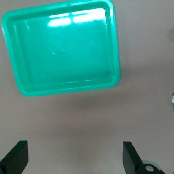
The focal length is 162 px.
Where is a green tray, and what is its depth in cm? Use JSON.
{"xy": [59, 49], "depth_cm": 51.2}
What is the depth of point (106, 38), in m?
0.493
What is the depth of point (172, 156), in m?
0.601
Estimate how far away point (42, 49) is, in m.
0.516
